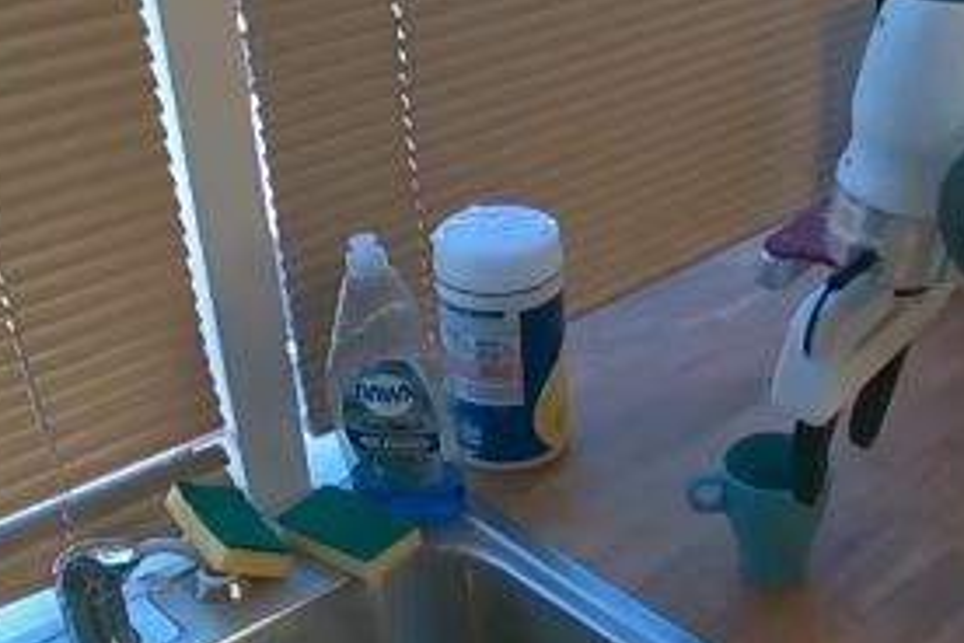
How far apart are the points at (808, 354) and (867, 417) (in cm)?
18.4
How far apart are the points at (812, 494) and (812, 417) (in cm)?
10.8
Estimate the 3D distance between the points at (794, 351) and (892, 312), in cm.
9.3
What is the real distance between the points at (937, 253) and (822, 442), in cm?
14.5
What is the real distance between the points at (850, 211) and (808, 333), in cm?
8.1
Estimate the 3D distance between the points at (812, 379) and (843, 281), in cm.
6.1
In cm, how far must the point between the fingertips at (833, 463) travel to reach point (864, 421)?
4.3
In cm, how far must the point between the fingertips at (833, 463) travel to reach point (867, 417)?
4.4
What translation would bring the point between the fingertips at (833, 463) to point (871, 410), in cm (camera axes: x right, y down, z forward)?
2.9, -3.6, 1.1
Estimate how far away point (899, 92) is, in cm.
78.6
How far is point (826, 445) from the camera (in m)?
0.91
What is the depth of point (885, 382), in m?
0.98
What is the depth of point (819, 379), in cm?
83.3
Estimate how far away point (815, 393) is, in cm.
83.8
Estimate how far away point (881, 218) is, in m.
0.83
